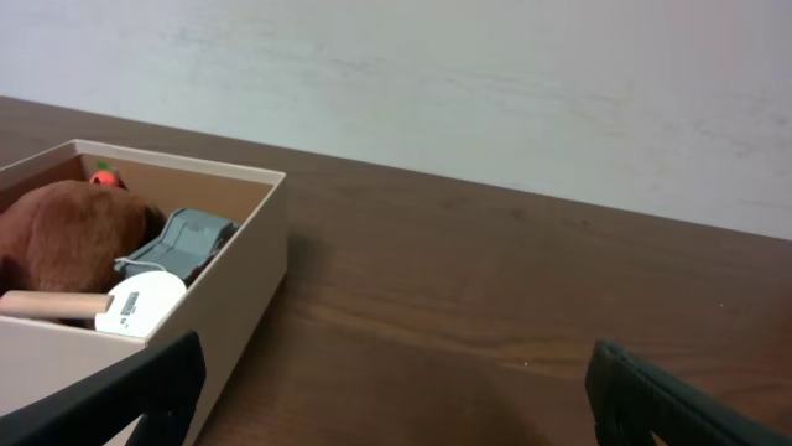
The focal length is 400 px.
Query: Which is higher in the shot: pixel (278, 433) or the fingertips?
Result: The fingertips
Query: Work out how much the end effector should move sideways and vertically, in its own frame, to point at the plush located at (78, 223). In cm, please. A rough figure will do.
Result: Left 21 cm, then down 4 cm
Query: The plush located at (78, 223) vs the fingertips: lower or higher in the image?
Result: Higher
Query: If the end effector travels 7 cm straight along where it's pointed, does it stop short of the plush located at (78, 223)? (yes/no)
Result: Yes
